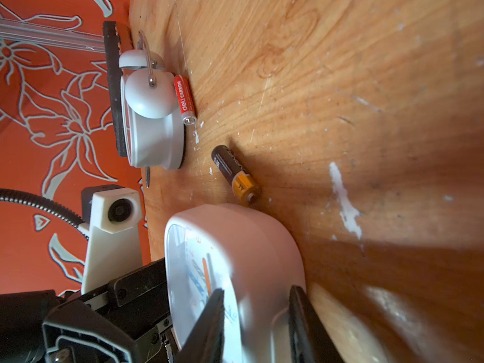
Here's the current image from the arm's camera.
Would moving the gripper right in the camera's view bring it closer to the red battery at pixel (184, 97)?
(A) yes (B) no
B
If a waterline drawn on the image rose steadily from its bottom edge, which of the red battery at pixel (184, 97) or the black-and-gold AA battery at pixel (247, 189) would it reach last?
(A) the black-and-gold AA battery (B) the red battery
B
